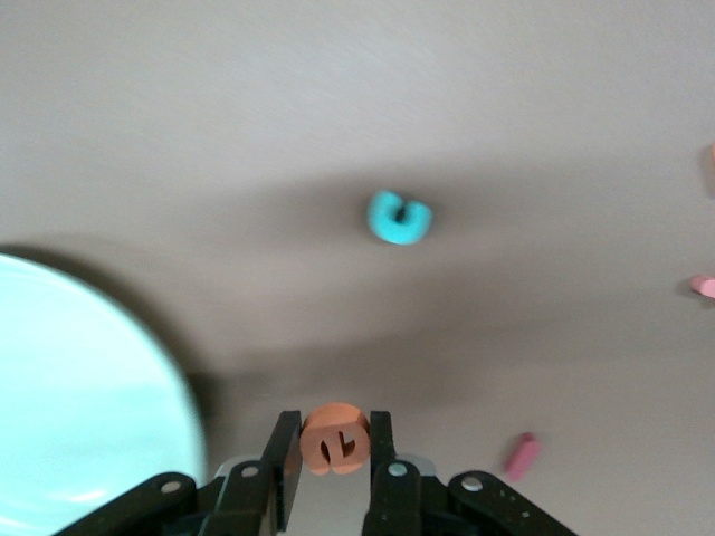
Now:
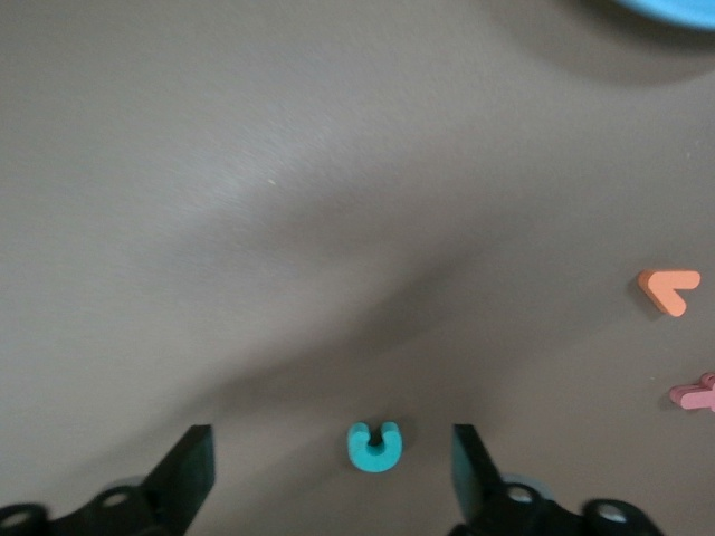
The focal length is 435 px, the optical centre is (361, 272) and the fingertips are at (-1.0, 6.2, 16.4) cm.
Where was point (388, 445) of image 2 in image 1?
[414, 219]
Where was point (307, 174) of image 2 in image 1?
out of view
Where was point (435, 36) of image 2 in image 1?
out of view
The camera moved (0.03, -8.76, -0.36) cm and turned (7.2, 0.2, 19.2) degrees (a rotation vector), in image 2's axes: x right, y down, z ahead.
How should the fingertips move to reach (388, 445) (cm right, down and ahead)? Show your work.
Same point in image 1: (414, 219)
Lens distortion: small
Without the rotation = (414, 219) rotated by (-7.2, -0.2, -19.2) degrees = (401, 259)
Shift in y = 259 - 445 = -186 px
Pixels from centre = 259 - 272 = -13 px
Depth = (focal length * move down - pixels from centre * move ahead) / shift = (435 * (-8.76) - (-13) * (-0.36)) / (-186) = (-3810.6 - 4.68) / (-186) = -3815.28 / (-186) = 20.5 cm
Right of the camera = (x - centre x) * depth / focal length = (388 - 361) * 20.5 / 435 = 1.3 cm
Down from the camera = (y - centre y) * depth / focal length = (445 - 272) * 20.5 / 435 = 8.2 cm
From the fingertips = (right, down, depth) - fingertips = (1.3, 8.2, 20.5) - (-1.0, 6.2, 16.4) = (2.3, 2.0, 4.1) cm
Would closing now pinch that exact spot? no
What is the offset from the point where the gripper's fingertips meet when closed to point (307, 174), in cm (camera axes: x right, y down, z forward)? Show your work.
Same point in image 1: out of view, so can't triangulate
Estimated depth ~ 18.7 cm
Right of the camera = (x - centre x) * depth / focal length = (307 - 361) * 18.7 / 435 = -2.3 cm
Down from the camera = (y - centre y) * depth / focal length = (174 - 272) * 18.7 / 435 = -4.2 cm
From the fingertips = (right, down, depth) - fingertips = (-2.3, -4.2, 18.7) - (-1.0, 6.2, 16.4) = (-1.3, -10.4, 2.3) cm
Would closing now pinch that exact spot? no
